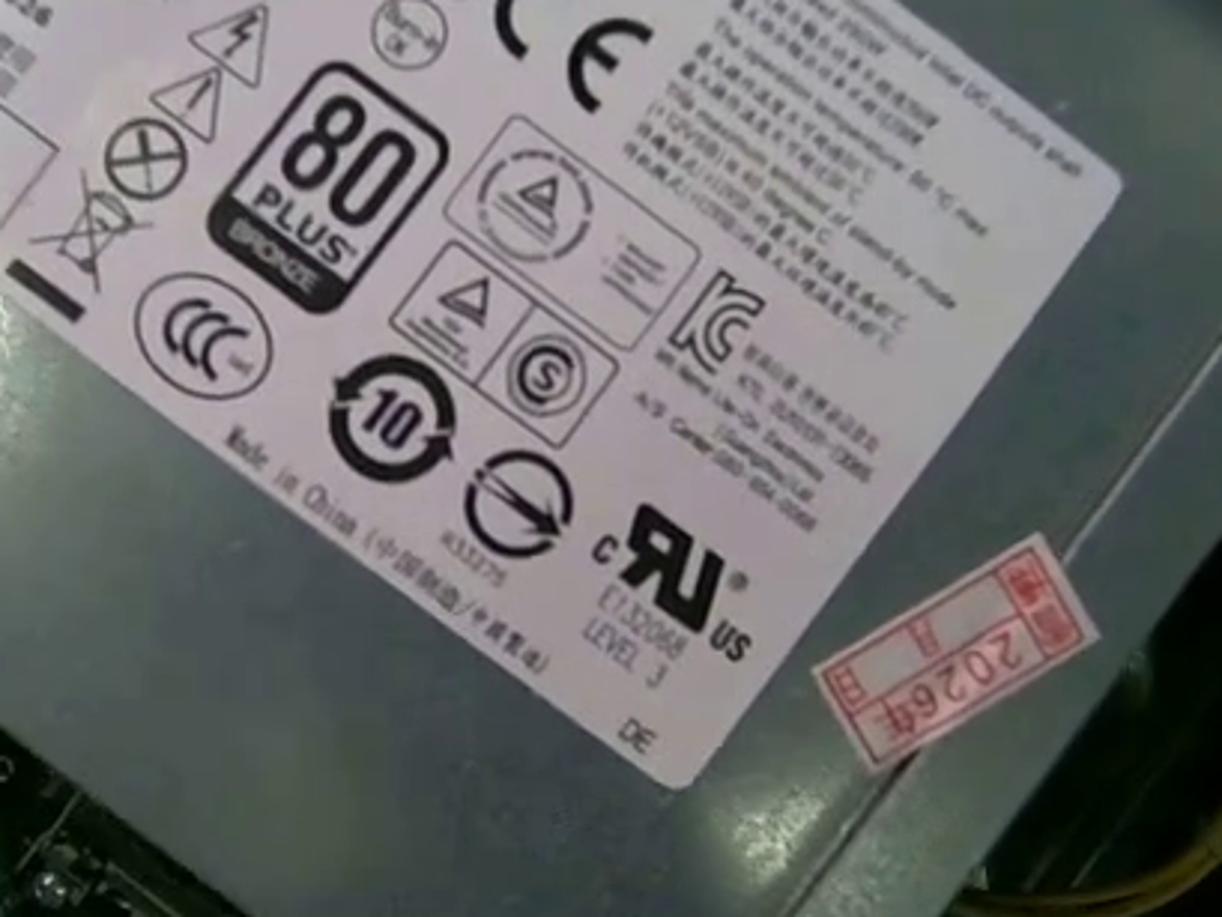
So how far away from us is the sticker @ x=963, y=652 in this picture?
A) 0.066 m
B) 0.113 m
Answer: A)
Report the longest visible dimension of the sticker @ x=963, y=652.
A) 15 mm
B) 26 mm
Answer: A)
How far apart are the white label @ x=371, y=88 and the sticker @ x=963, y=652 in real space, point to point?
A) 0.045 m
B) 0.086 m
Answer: A)
